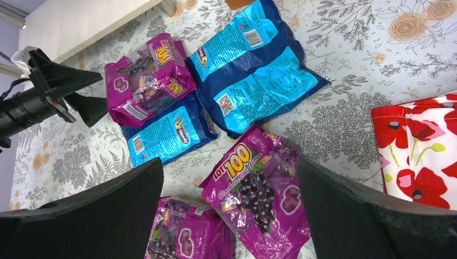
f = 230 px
- Would cropping away the right half of this picture keep the grape candy bag @ (150, 80) in view?
- Yes
- Using clock directions with 12 straight ahead, is the grape candy bag @ (150, 80) nearer 3 o'clock or 9 o'clock for someone behind the camera facing the same way?
- 9 o'clock
